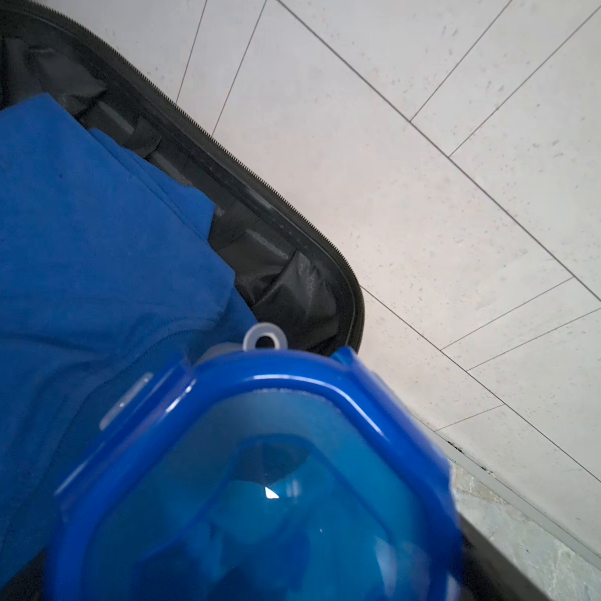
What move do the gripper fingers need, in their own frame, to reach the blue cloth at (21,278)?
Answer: Shift 11.9 cm to the left, 3.0 cm up and 10.3 cm forward.
